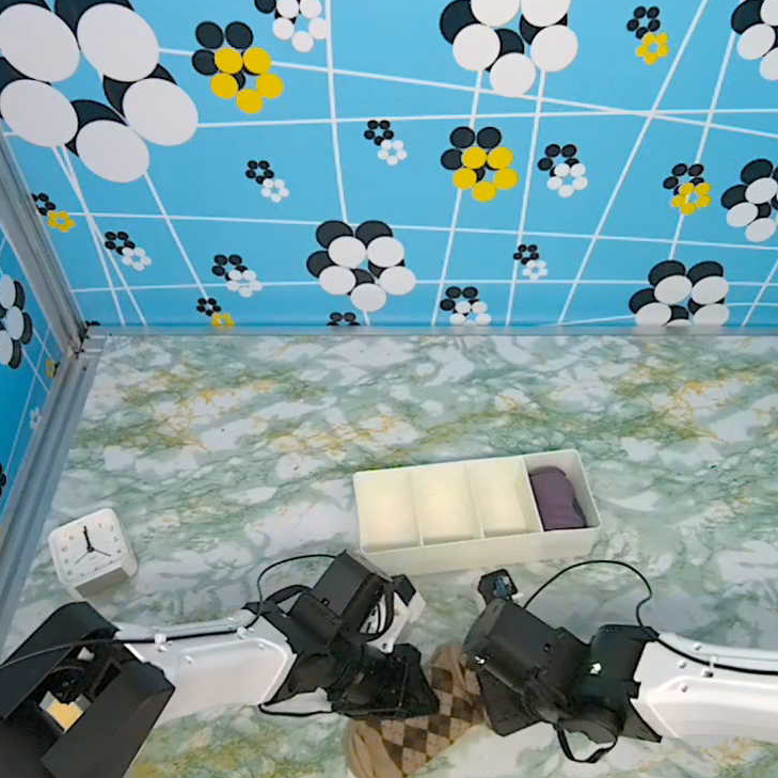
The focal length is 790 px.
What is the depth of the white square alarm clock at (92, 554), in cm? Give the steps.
Opposite edges: (53, 569), (130, 538)
Physical size ≈ 9.6 cm
Size in pixels = √((130 − 53)² + (569 − 538)²) = 83 px
Depth = focal length × physical size ÷ size in pixels = 790 × 9.6 ÷ 83 = 91.4 cm
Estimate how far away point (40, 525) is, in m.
1.018
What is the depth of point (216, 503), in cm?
102.9
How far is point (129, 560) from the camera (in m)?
0.967
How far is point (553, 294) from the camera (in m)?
1.213
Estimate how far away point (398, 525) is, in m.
1.000
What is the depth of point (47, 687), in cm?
50.8
